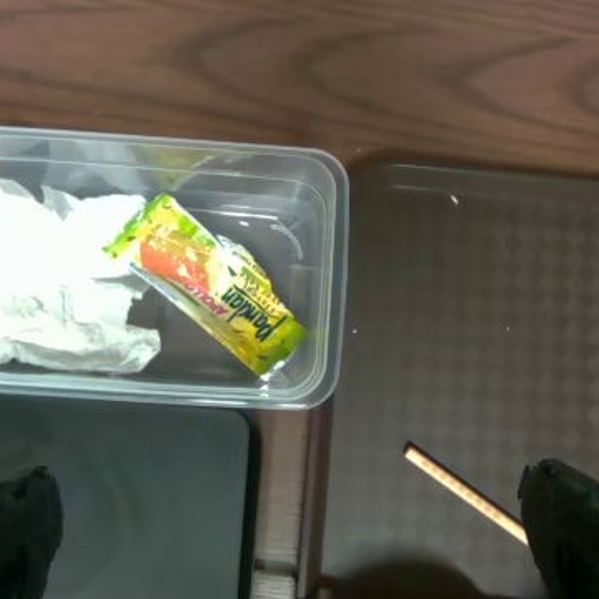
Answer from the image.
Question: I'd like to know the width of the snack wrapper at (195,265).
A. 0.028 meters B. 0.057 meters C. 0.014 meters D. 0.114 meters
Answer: B

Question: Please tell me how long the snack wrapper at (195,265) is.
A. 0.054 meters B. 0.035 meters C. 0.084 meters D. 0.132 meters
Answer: D

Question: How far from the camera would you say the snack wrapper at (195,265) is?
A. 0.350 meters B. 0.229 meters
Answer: A

